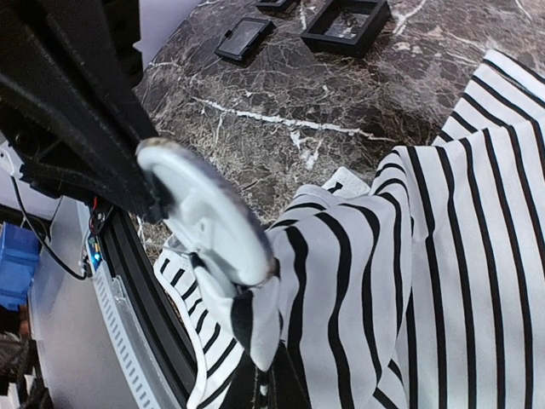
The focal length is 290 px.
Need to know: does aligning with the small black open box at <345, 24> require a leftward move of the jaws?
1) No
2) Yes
1)
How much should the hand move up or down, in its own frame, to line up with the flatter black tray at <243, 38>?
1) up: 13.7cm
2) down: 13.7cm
1)
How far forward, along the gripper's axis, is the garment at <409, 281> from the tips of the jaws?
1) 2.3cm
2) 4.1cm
2)
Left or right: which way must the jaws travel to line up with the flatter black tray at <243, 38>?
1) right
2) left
2)
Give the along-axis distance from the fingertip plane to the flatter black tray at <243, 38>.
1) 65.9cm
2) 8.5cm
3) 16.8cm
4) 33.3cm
4)
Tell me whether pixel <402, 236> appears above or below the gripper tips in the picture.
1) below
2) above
2)
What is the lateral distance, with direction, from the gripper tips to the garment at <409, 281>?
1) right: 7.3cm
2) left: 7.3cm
1)
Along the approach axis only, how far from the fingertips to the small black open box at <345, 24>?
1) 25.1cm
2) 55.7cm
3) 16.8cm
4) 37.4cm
1)
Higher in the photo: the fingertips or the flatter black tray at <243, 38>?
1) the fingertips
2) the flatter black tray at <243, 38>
2)
